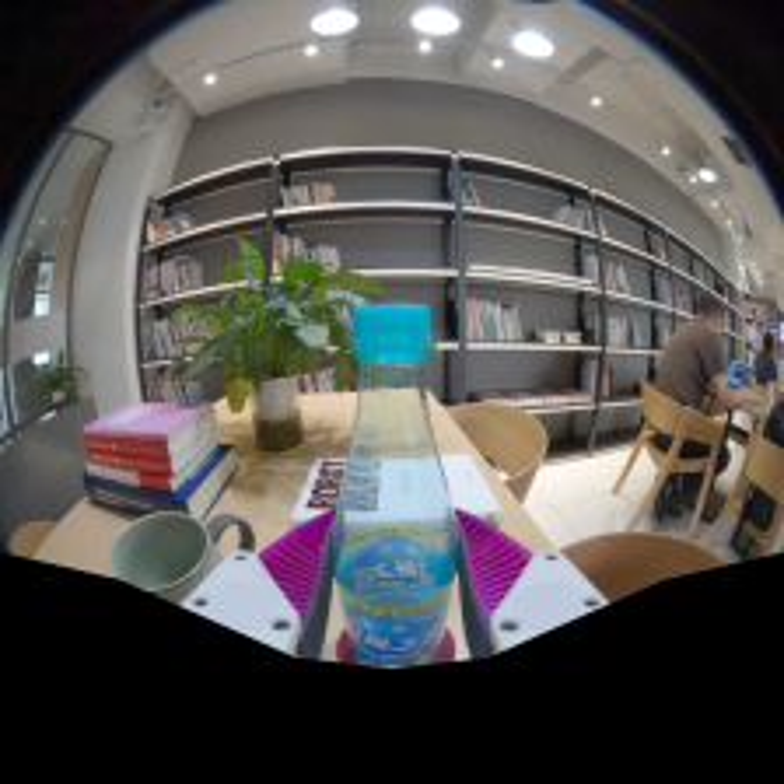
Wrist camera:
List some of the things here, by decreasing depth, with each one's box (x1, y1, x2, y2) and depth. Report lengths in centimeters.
black metal bookshelf: [136, 147, 746, 455], 178.0 cm
white book: [318, 245, 340, 273], 168.3 cm
wooden chair: [448, 402, 550, 500], 72.3 cm
green potted plant: [164, 238, 385, 452], 39.5 cm
white book: [290, 455, 500, 525], 36.7 cm
pink book: [84, 402, 214, 441], 30.2 cm

